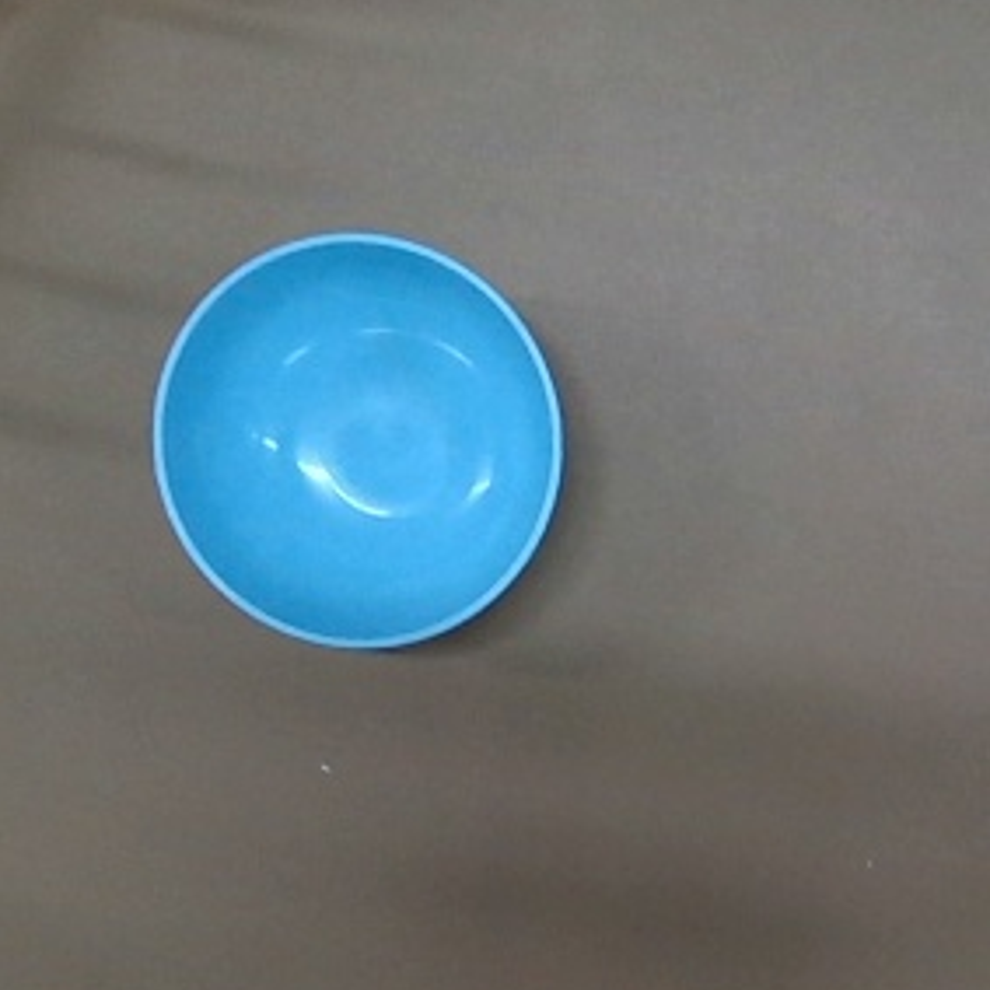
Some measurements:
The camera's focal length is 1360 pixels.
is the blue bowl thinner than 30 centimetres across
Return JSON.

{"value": true}

